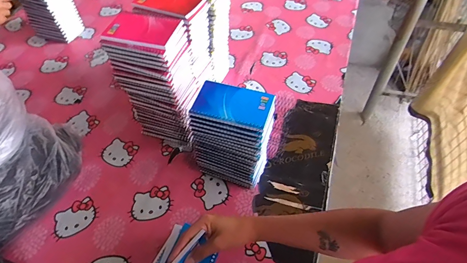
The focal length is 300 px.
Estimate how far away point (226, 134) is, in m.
0.570
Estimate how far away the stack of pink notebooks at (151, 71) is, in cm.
67.2
